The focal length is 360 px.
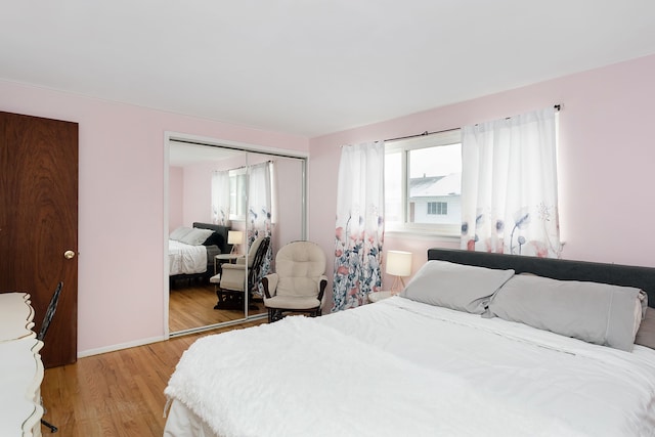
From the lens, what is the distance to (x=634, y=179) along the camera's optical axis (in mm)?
2404

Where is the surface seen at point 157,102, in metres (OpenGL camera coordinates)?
(-1.66, 1.12, -3.47)

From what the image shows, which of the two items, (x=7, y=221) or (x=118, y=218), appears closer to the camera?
(x=7, y=221)

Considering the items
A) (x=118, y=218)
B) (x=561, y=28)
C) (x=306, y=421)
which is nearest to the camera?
(x=306, y=421)

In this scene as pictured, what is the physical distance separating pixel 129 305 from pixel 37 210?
120cm

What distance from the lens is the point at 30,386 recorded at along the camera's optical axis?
122 cm

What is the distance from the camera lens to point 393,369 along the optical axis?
1636mm

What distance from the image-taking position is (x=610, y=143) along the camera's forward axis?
8.20 ft

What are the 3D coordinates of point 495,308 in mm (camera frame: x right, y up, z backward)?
(1167, -624, -2477)

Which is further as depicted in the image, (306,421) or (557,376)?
(557,376)

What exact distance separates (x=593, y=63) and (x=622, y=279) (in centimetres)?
149

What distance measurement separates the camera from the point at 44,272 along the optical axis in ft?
9.98

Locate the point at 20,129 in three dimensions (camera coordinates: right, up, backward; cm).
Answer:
(-251, 73, -292)

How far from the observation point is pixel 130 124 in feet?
11.6

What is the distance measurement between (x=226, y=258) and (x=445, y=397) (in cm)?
339

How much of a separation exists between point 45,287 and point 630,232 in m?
4.53

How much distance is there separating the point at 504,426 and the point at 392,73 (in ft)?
7.70

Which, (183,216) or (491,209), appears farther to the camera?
(183,216)

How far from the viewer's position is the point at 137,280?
363cm

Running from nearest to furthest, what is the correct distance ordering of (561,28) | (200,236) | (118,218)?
(561,28) < (118,218) < (200,236)

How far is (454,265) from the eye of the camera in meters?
2.94

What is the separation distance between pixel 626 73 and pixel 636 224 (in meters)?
1.03

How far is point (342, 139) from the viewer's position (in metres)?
4.55
